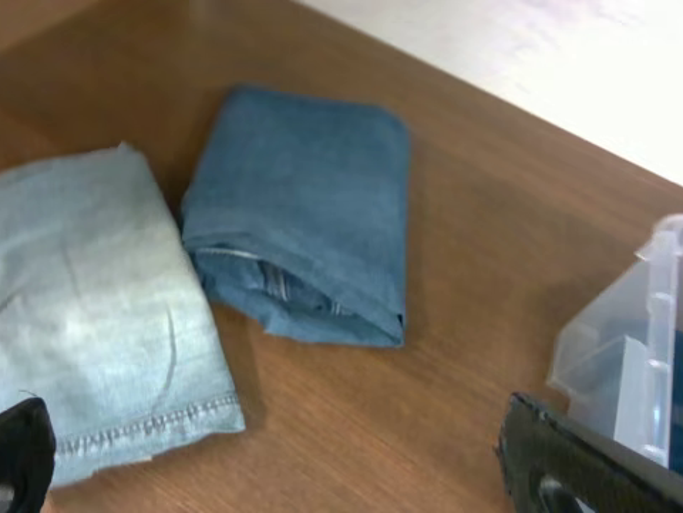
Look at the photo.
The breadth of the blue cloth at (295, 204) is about 187 mm.
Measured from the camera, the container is 266 mm away.
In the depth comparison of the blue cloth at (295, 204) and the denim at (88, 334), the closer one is the denim.
